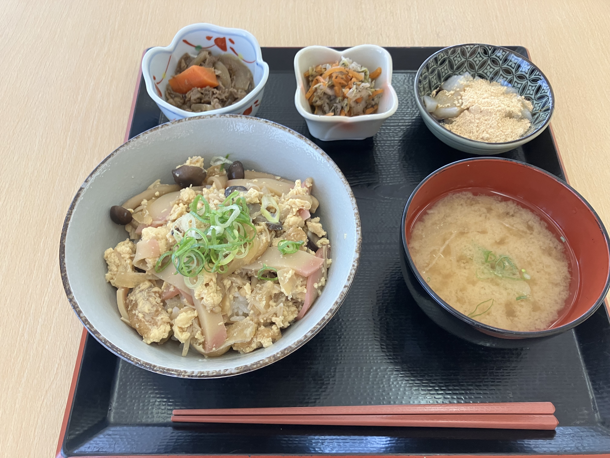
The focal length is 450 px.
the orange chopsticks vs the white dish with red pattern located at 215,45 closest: orange chopsticks
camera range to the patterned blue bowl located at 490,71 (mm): 359
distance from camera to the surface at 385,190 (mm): 329
